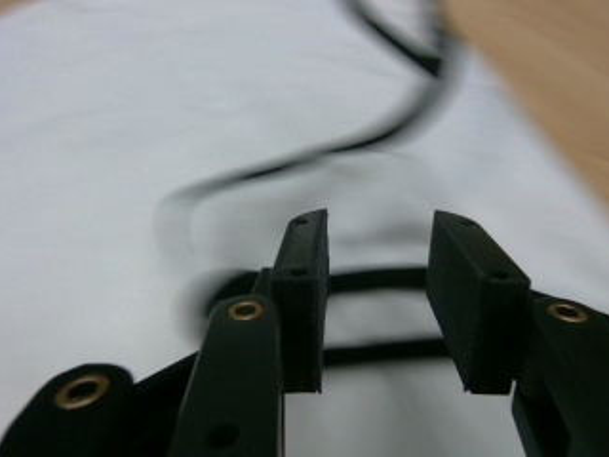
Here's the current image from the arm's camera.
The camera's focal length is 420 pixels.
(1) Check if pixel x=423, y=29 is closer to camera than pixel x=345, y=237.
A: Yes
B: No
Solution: B
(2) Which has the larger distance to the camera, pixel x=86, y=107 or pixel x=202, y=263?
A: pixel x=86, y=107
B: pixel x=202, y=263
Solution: A
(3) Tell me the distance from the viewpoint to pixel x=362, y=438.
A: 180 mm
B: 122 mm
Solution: B
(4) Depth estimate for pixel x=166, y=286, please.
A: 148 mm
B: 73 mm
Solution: A
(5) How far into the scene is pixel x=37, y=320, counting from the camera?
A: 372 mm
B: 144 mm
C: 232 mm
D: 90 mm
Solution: B
